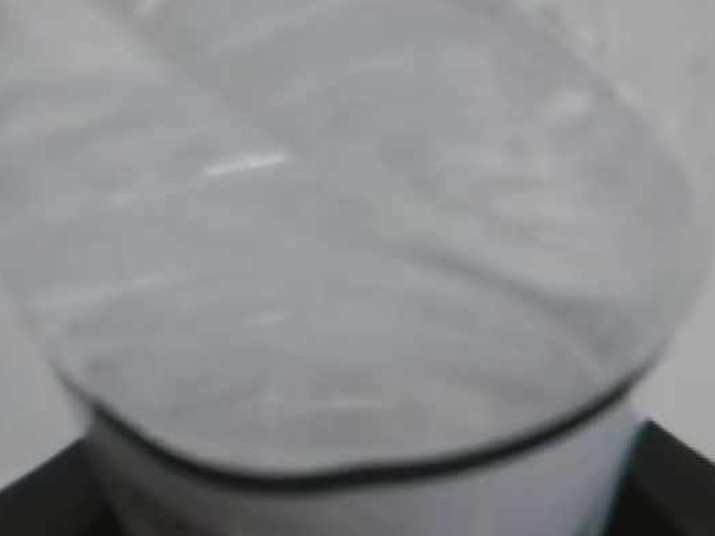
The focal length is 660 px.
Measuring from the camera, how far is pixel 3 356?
1.091 feet

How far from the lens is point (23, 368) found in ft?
1.100

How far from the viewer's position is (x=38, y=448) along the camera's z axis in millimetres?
317

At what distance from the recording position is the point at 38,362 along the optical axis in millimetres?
342

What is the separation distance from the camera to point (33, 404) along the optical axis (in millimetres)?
328

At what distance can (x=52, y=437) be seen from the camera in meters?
0.324
